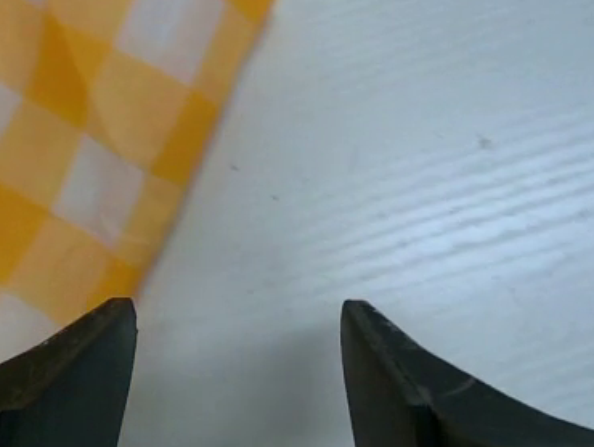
- Along the viewing direction, how far away is the spot at pixel (140, 280)?
- 18.3 centimeters
- What is the direct line distance between the spot at pixel (61, 381) and the spot at pixel (167, 397)?
- 9.2 centimeters
- What's farther from the viewpoint: the spot at pixel (281, 198) or the spot at pixel (61, 381)?
- the spot at pixel (281, 198)
